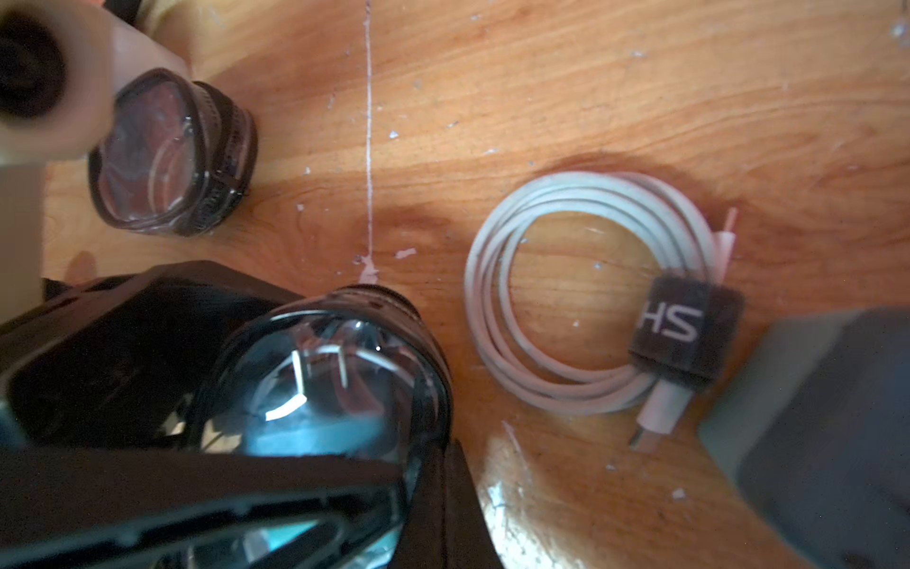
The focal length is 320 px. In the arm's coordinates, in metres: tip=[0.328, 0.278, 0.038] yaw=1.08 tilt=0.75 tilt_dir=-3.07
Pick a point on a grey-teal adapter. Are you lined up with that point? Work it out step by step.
Grey-teal adapter: pixel (812, 418)
Going straight down, the gripper lands at: (475, 436)
Offset right in the picture ≈ 0.075 m
Offset up in the picture ≈ 0.022 m
Picture right, in the arm's axes = (cos(yaw), sin(yaw)) = (cos(1.08), sin(1.08)) = (0.471, 0.882)
Picture up, in the arm's axes = (-sin(yaw), cos(yaw)) = (-0.882, 0.471)
Move = offset right * picture right + offset up * picture up = 0.075 * (0.471, 0.882) + 0.022 * (-0.882, 0.471) = (0.016, 0.077) m
Target = tip + move = (0.328, 0.278) + (0.016, 0.077) = (0.344, 0.355) m
Distance to move = sqrt(0.016^2 + 0.077^2) = 0.079 m
Lined up (within 0.02 m)? 0.079 >= 0.02, so no
